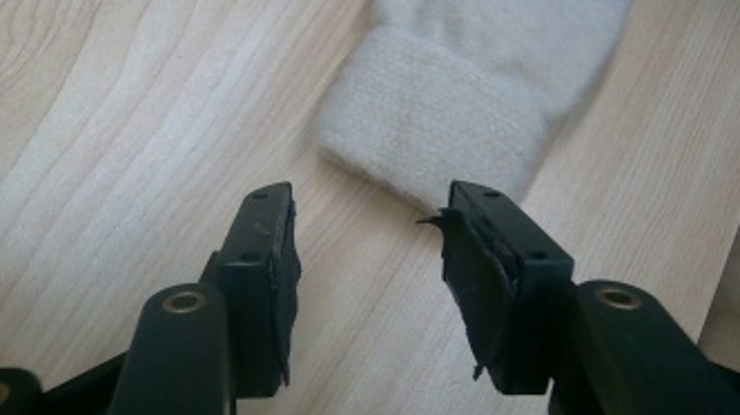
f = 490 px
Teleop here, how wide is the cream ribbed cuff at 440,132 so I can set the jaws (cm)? 7.2
